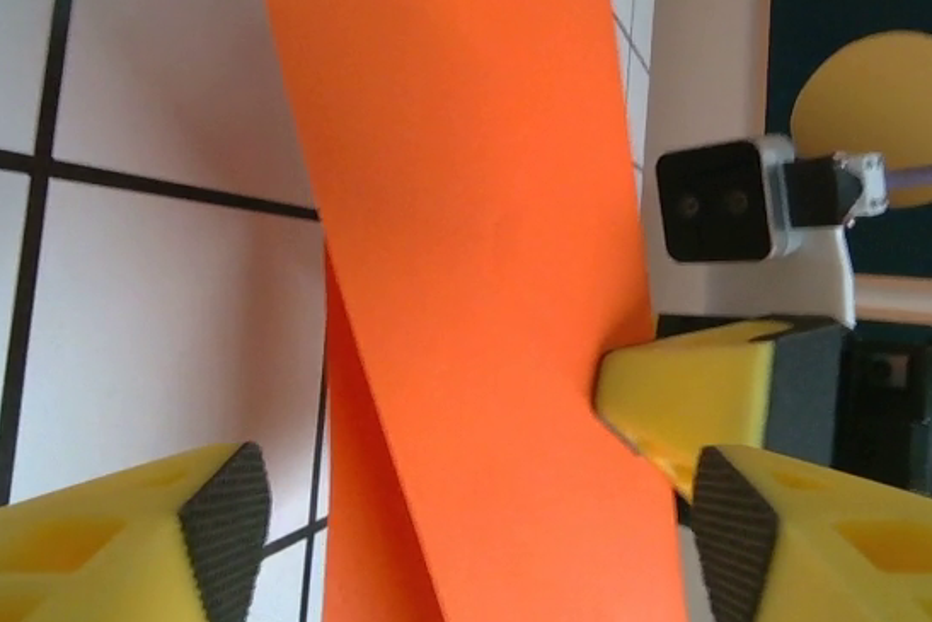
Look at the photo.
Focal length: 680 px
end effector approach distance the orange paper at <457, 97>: 6.0cm
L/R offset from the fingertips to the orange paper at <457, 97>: Left 0.4cm
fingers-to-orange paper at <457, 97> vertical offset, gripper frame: Up 3.7cm
